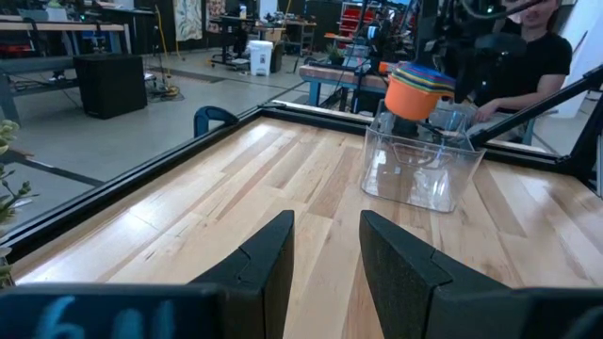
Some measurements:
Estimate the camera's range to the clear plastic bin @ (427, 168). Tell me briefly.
That's 0.440 meters.
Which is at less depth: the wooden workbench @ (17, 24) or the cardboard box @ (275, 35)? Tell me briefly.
The wooden workbench is in front.
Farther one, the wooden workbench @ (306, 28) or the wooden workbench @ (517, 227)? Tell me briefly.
The wooden workbench @ (306, 28) is the farther one.
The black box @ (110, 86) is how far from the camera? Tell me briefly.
Close to 2.918 meters.
